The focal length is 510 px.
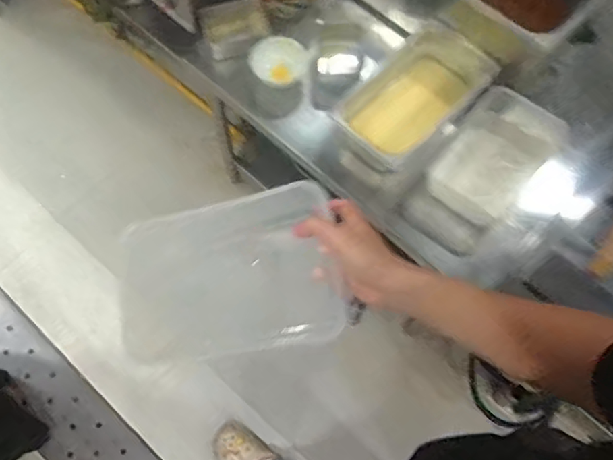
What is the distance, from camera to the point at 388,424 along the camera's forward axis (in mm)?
1393

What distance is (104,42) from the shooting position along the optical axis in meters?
1.790

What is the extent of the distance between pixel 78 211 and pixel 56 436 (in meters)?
0.712

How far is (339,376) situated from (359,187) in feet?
2.102

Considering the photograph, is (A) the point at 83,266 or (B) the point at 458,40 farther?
(A) the point at 83,266

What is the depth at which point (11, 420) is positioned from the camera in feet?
4.112

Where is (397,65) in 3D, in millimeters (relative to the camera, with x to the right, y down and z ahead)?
(184, -333, 1044)

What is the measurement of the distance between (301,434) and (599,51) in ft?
3.770

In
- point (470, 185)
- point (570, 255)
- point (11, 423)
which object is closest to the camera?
point (570, 255)

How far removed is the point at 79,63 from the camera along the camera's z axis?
1.817 m

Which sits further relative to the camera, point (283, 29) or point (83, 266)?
point (83, 266)

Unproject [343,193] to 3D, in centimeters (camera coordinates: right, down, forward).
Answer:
(7.3, -7.3, 101.5)

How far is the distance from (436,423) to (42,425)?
3.390ft

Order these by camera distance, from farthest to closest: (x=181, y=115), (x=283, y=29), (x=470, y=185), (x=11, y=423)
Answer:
(x=181, y=115)
(x=11, y=423)
(x=283, y=29)
(x=470, y=185)

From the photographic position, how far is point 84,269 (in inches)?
58.40

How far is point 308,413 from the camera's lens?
1.401 m

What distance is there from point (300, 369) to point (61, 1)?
151.3cm

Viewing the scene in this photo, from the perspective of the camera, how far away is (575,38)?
1.076 metres

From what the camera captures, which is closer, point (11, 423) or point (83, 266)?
point (11, 423)

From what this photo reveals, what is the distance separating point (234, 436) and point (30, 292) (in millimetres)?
729

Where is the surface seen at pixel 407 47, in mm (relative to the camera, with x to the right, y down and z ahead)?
(199, -361, 1021)

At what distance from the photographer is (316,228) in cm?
48.7

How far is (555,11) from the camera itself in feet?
3.850
